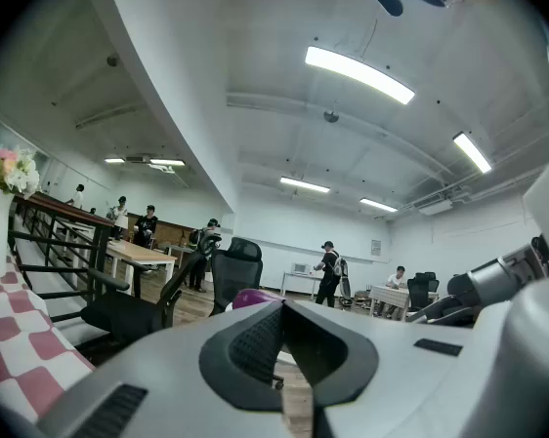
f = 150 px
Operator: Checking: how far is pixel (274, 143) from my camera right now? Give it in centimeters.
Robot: 298.7 cm
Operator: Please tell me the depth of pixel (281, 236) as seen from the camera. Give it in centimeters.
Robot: 411.1 cm
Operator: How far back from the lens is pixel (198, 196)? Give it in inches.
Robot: 165.6 in
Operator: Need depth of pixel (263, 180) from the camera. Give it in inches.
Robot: 166.4 in
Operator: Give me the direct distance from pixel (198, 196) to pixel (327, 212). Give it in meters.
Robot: 3.961 m
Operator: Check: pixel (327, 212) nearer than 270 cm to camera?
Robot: No
